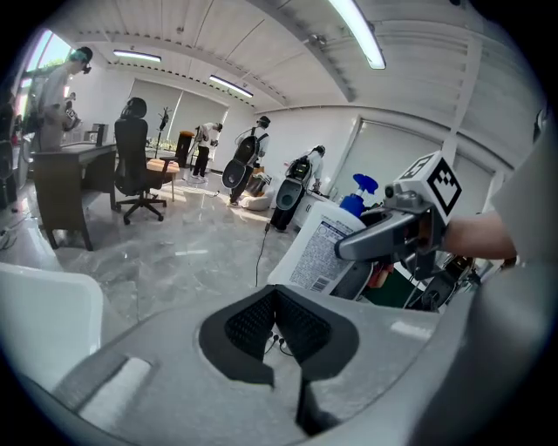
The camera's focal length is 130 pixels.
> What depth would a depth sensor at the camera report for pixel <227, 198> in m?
about 2.70 m
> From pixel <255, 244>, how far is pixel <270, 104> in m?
about 4.56 m
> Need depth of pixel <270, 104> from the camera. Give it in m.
about 3.54 m
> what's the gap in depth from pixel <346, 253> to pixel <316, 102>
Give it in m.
about 2.32 m
